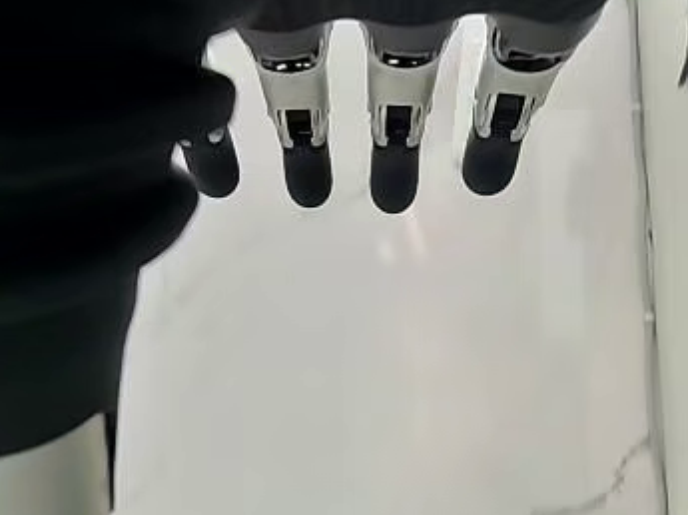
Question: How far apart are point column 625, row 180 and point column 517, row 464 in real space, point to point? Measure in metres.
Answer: Somewhere around 0.317m.

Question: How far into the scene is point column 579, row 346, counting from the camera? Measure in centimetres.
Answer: 64.1cm, roughly.

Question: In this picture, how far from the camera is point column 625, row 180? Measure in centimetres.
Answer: Point column 625, row 180 sits about 67.5cm away.

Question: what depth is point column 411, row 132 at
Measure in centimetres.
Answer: 16.8cm from the camera.

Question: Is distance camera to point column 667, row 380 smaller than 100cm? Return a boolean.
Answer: True

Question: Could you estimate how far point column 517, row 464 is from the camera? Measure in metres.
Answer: Around 0.623m.

